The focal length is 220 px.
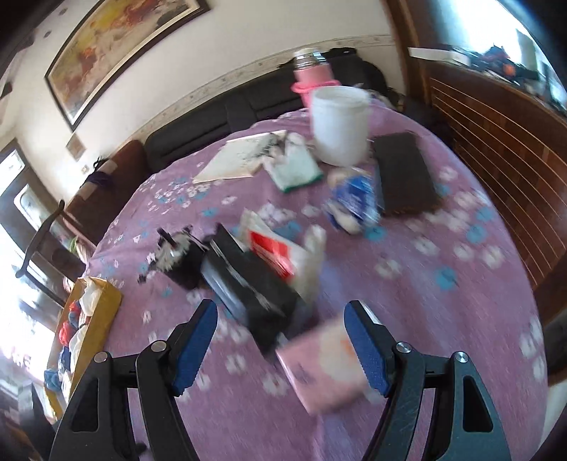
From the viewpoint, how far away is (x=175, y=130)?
135.8cm

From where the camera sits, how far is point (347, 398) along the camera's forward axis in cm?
11.8

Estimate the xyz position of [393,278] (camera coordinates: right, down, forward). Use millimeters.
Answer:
(104, 31, 179)

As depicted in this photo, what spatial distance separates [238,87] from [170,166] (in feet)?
3.150

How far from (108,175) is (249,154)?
1.473 metres

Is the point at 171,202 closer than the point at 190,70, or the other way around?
the point at 171,202

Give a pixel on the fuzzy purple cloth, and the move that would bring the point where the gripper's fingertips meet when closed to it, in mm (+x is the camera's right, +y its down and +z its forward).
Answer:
[442,319], offset (133, 25, 5)

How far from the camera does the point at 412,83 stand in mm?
910

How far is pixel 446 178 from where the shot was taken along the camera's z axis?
0.650 feet

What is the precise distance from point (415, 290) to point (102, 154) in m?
2.698

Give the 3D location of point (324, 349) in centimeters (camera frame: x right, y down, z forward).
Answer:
(3.1, 7.3, 13.9)

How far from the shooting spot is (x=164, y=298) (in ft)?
0.881

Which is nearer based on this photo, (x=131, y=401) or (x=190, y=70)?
(x=131, y=401)

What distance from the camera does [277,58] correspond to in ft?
3.681

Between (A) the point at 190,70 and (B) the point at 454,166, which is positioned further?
(A) the point at 190,70

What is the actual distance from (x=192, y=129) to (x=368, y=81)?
1253 millimetres

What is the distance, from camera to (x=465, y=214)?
0.549ft

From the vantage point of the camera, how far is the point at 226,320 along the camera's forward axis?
214mm
